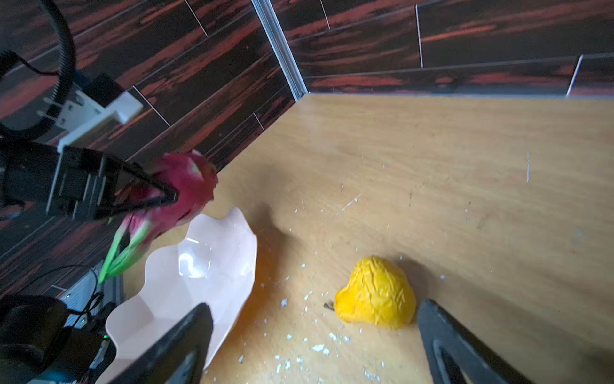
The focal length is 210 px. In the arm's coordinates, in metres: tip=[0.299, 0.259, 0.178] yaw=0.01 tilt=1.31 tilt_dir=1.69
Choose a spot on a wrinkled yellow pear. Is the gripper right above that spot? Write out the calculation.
Wrinkled yellow pear: at (376, 300)
Where the gripper would land: (386, 383)
Error right in the picture ≈ 0.012 m, after correcting for the viewing angle (in raw pixels, the point is left of the landing spot)
Error up in the picture ≈ 0.046 m
Picture right, in the arm's axes = (cos(yaw), sin(yaw)) = (cos(0.01), sin(0.01)) = (1.000, 0.010)
Picture up, in the arm's axes = (-sin(yaw), cos(yaw)) = (-0.010, 1.000)
Move = error right × picture right + error up × picture up = 0.012 × (1.000, 0.010) + 0.046 × (-0.010, 1.000) = (0.012, 0.046) m
Goal = tip + move = (0.299, 0.259) + (0.012, 0.046) = (0.311, 0.305) m
Distance to move = √(0.012² + 0.046²) = 0.048 m
Lined up (within 0.02 m)? 0.048 ≥ 0.02, so no
